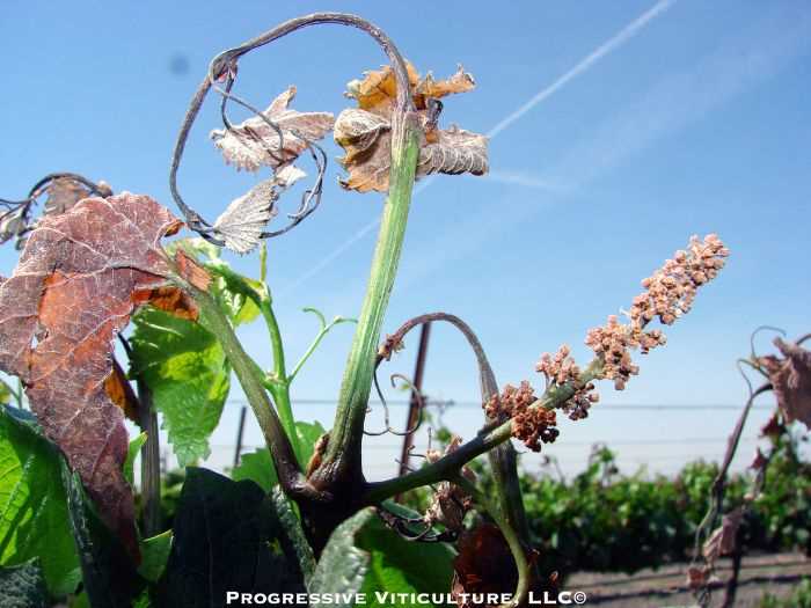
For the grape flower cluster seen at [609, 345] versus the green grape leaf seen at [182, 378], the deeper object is the green grape leaf.
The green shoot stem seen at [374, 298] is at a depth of 35 centimetres.
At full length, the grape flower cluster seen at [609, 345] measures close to 8 centimetres.
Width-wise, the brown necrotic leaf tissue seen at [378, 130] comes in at 5 centimetres.
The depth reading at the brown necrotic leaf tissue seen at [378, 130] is 39 centimetres.
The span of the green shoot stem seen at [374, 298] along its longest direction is 10 centimetres.
